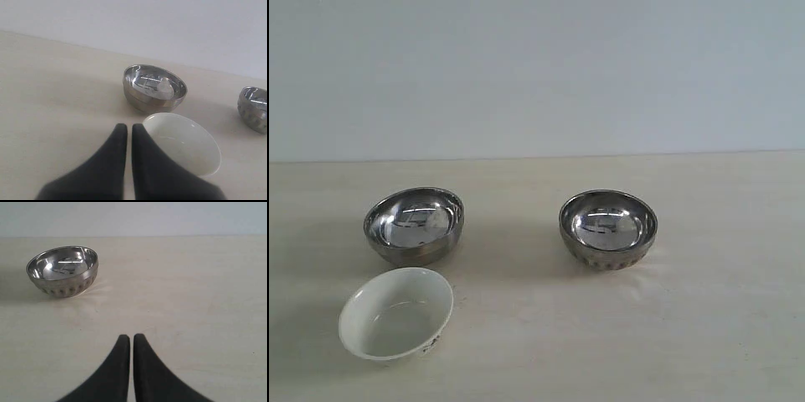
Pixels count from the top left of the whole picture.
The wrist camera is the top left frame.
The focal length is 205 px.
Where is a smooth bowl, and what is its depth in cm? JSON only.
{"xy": [154, 88], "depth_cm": 45.7}
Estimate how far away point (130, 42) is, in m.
0.679
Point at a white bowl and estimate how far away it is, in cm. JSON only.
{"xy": [183, 142], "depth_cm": 37.7}
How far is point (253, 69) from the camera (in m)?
0.756
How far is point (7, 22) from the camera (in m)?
0.625
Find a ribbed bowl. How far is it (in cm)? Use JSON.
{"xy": [253, 109], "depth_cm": 44.3}
